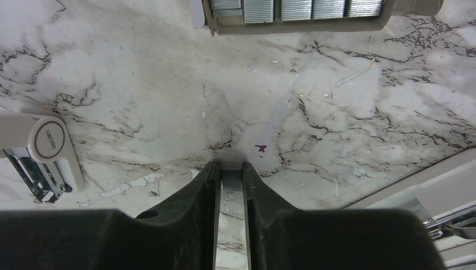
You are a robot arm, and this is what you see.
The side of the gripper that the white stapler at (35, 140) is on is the left.
